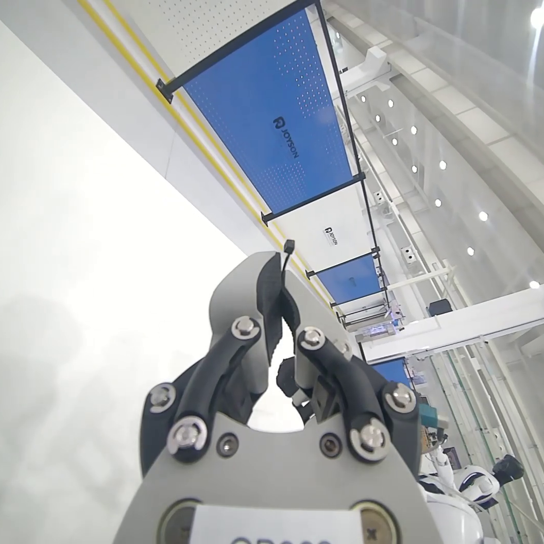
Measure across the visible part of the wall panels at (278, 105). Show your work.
Real span ≈ 134.7 cm
Edge pixels: (240, 46), (333, 188)
Apparent span = sqrt((333 - 240)^2 + (188 - 46)^2) = 170 px
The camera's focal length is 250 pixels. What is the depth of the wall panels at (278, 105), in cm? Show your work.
Distance = focal length * real span / apparent span = 250 * 134.7 / 170 = 198.1 cm
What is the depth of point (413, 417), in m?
0.067
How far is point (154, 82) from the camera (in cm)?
152.0
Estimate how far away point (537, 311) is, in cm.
345.7
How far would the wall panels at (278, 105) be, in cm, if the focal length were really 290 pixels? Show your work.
Distance = focal length * real span / apparent span = 290 * 134.7 / 170 = 229.8 cm
